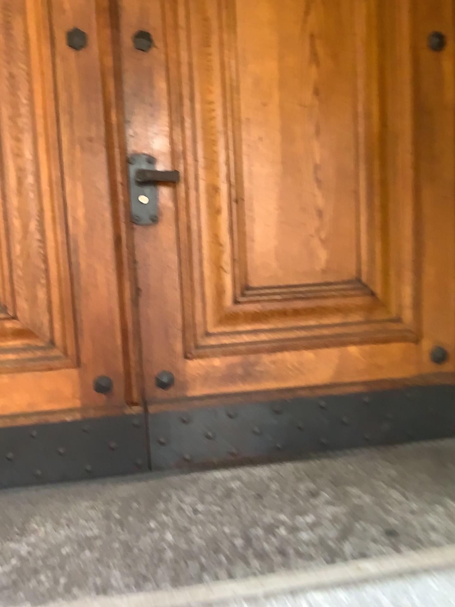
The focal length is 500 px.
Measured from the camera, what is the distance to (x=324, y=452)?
1783mm

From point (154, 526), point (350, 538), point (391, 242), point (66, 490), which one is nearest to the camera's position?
point (350, 538)

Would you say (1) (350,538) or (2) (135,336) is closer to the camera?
(1) (350,538)

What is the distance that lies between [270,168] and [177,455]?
103cm

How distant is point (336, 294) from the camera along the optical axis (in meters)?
1.77

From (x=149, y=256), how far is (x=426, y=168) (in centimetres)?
102

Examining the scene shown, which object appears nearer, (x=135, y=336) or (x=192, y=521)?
(x=192, y=521)

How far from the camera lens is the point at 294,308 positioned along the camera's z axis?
5.75 ft

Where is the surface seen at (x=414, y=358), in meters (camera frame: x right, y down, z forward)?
(0.69, 0.22, 1.85)

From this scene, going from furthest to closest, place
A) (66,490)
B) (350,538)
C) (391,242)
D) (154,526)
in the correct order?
(391,242)
(66,490)
(154,526)
(350,538)

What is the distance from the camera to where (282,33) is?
5.41 feet

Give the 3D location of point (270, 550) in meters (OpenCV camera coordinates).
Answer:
(0.11, 0.64, 1.27)

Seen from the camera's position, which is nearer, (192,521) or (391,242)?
(192,521)

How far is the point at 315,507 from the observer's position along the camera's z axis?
1.45 meters

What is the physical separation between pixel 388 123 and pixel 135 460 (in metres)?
1.44

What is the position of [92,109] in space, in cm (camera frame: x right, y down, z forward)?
(-43, -60, 160)

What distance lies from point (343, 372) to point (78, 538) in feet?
3.32

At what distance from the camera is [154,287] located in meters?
1.67

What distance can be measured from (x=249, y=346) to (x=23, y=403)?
0.77 m

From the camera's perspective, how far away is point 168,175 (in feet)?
5.39

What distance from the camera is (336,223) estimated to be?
1.75m

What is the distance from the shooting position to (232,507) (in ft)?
4.83

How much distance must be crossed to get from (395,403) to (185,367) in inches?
30.7
